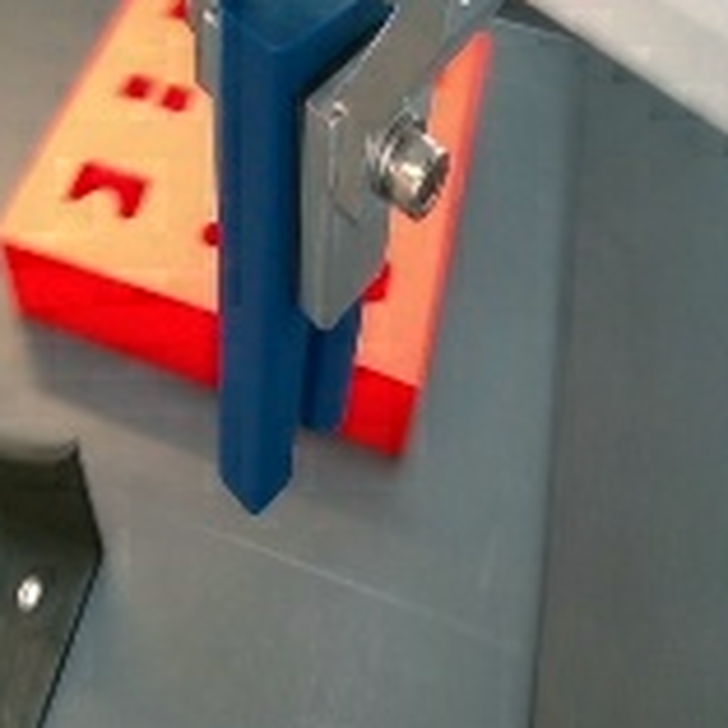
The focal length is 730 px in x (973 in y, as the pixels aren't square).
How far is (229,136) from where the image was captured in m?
0.12

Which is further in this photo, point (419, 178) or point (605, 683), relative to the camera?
point (605, 683)

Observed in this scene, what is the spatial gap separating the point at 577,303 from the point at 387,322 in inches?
5.34

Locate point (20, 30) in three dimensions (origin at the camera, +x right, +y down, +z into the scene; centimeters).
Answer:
(-25.8, -18.9, 51.6)

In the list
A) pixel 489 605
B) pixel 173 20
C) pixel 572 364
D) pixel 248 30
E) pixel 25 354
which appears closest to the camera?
pixel 248 30

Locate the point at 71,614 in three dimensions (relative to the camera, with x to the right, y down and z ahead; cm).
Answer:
(-13.5, 8.7, 31.8)

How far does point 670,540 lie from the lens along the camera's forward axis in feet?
1.08

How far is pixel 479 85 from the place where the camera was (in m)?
0.55

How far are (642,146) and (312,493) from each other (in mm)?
266

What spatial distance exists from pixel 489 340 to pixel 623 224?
0.10 metres

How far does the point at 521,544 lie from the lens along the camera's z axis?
378 mm

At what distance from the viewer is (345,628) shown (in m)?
0.34

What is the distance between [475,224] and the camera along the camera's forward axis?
48.0 centimetres

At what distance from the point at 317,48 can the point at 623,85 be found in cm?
45.3

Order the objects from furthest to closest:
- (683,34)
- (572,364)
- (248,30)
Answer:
(572,364) > (248,30) > (683,34)

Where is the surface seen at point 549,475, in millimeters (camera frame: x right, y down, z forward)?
(97, 45, 400)

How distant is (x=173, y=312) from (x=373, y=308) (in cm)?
10.1

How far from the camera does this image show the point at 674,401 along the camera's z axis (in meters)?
0.36

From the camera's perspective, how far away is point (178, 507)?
0.36 meters

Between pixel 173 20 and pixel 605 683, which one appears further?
pixel 173 20

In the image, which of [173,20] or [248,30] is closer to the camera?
[248,30]

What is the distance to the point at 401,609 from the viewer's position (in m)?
0.35

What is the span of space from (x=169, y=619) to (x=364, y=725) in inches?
3.81
